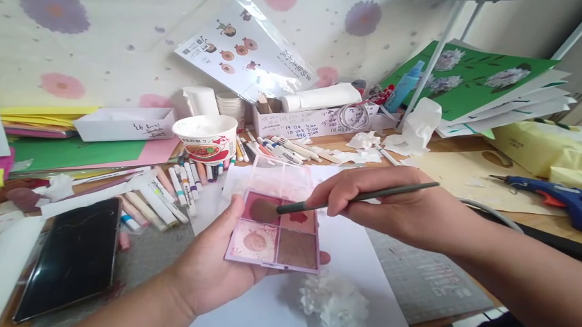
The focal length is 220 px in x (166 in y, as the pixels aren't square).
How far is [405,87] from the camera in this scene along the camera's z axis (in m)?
0.515

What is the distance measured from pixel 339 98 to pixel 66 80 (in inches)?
23.97

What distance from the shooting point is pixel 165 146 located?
0.469 metres

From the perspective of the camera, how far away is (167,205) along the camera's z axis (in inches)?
13.41

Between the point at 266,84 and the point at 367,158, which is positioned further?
the point at 266,84

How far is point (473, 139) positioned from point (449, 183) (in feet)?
0.927

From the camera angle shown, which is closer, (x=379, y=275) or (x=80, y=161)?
(x=379, y=275)

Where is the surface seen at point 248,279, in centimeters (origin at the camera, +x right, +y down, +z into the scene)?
(-4.1, 14.4, 22.1)

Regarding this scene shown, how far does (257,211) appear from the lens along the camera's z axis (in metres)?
0.237

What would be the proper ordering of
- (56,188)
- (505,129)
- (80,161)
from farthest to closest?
1. (505,129)
2. (80,161)
3. (56,188)

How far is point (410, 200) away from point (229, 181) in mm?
303

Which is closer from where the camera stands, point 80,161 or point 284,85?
point 80,161

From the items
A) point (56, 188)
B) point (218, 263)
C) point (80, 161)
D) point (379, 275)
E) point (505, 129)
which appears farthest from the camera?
point (505, 129)

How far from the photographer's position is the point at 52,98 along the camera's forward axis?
0.466 metres

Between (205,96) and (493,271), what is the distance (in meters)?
0.547

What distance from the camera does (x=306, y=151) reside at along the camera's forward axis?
1.544ft

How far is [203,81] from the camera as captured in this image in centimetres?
50.8

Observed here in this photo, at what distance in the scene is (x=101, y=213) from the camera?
312 millimetres

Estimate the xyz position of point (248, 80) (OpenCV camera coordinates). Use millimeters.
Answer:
(-106, -278, 510)

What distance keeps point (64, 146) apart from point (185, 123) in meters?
0.266

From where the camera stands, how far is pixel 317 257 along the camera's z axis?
229 mm

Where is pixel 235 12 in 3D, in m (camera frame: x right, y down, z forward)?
(-0.116, -0.424, 0.411)

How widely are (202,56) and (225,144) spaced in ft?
0.904
